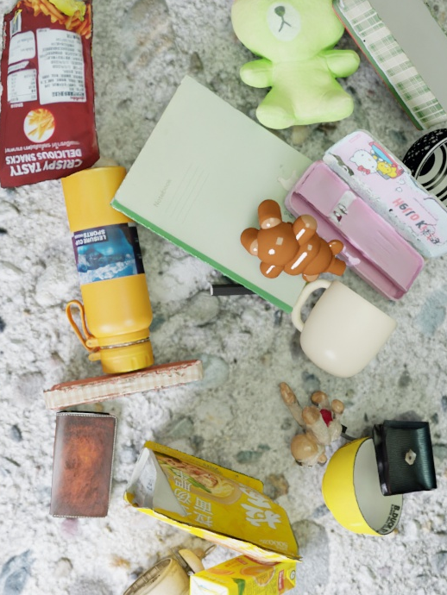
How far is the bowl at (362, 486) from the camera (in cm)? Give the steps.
Endpoints: (342, 446), (387, 534)
Physical span ≈ 12.2 cm
Apparent span = √((387 - 342)² + (534 - 446)²) = 99 px
Focal length ≈ 790 px
Depth = focal length · physical span / apparent span = 790 · 12.2 / 99 = 97.4 cm
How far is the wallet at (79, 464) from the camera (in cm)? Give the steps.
Endpoints: (86, 411), (79, 517)
Physical span ≈ 12.6 cm
Apparent span = √((86 - 79)² + (517 - 411)²) = 106 px
Depth = focal length · physical span / apparent span = 790 · 12.6 / 106 = 93.9 cm
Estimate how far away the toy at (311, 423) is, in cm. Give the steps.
Endpoints: (314, 391), (314, 465)
Physical span ≈ 9.1 cm
Apparent span = 465 - 391 = 74 px
Depth = focal length · physical span / apparent span = 790 · 9.1 / 74 = 97.1 cm
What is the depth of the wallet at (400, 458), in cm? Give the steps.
Endpoints: (399, 420), (409, 493)
Physical span ≈ 9.2 cm
Apparent span = √((409 - 399)² + (493 - 420)²) = 74 px
Depth = focal length · physical span / apparent span = 790 · 9.2 / 74 = 98.2 cm
